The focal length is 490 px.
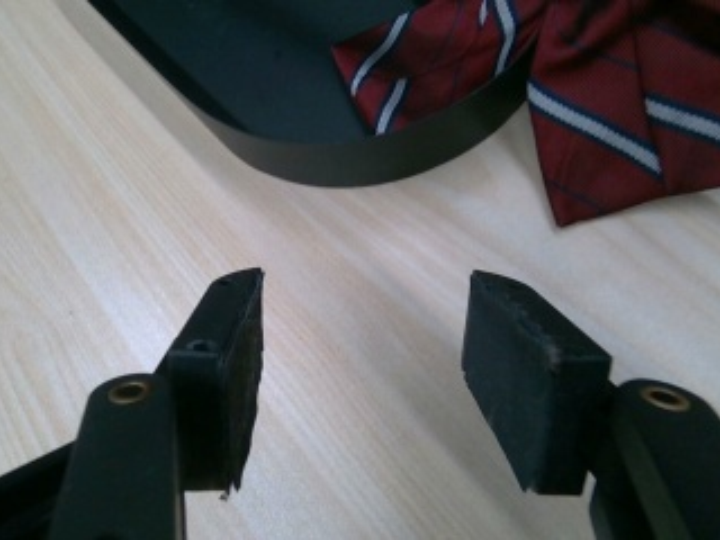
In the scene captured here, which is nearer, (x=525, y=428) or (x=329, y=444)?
(x=525, y=428)

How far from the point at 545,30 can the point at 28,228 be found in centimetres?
21.4

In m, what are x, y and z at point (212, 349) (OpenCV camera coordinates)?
(-0.022, 0.012, 0.070)

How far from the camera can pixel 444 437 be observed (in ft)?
0.489

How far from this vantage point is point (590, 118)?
0.502 feet

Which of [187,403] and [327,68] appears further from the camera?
[327,68]

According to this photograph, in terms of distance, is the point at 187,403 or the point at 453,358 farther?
the point at 453,358

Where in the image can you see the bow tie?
[651, 100]

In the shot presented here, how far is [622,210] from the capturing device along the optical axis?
6.41 inches

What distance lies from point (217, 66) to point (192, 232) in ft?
0.261

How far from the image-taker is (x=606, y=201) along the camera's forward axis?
15.9cm

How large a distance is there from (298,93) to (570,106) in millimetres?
102

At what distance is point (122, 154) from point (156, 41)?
0.198 ft

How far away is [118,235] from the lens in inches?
7.59

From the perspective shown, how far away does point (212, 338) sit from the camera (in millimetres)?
72

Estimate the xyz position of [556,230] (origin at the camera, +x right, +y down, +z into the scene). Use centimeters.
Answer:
(6.3, -1.3, 16.4)

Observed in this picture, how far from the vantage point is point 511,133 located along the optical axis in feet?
0.584

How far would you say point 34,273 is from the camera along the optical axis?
19.3cm
